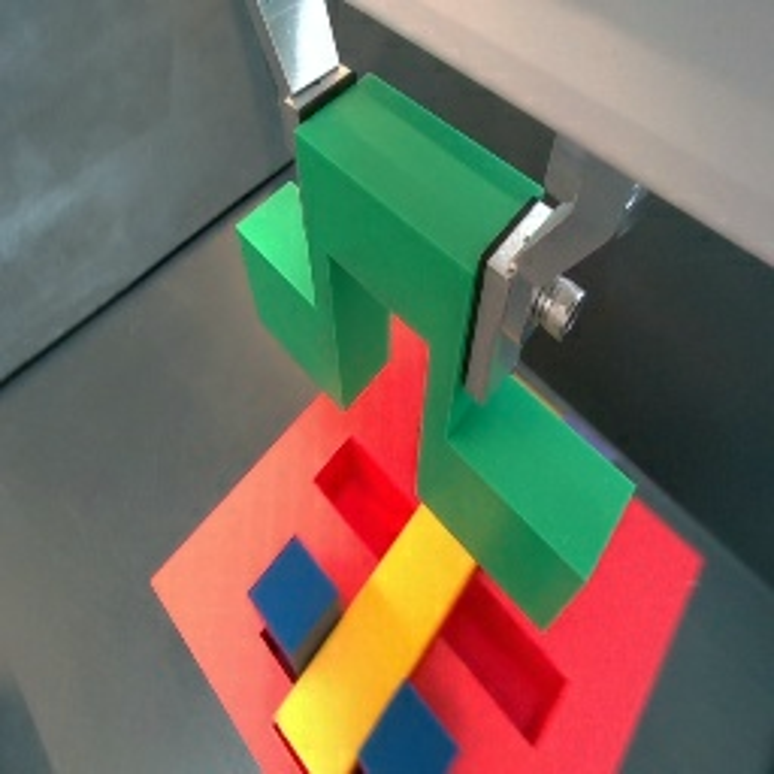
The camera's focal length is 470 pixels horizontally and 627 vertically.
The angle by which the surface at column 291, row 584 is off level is 1°.
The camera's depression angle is 56°.
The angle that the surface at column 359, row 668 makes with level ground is 2°.
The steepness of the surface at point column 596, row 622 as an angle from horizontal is 1°.
